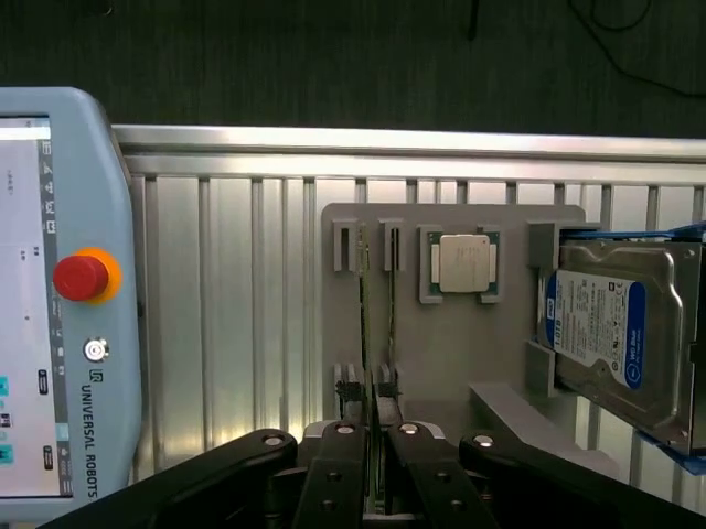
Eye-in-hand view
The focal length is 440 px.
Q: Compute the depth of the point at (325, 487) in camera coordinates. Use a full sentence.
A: In this image, the depth of the point at (325, 487) is roughly 8.0 cm.
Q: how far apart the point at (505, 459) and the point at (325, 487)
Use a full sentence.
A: As the crow flies, the point at (505, 459) to the point at (325, 487) is 4.1 cm.
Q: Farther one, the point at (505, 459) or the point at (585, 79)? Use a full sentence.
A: Given the point at (505, 459) and the point at (585, 79), the farther one from the lens is the point at (585, 79).
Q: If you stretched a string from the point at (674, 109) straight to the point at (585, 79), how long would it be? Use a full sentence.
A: Between the point at (674, 109) and the point at (585, 79), the distance is 28.0 cm.
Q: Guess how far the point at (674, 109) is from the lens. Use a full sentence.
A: From the viewpoint of this photo, the point at (674, 109) is 122.3 cm away.
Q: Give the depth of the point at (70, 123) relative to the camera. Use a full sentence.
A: The point at (70, 123) sits 28.0 cm from the camera.
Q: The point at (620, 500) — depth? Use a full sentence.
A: The camera depth at the point at (620, 500) is 7.7 cm.
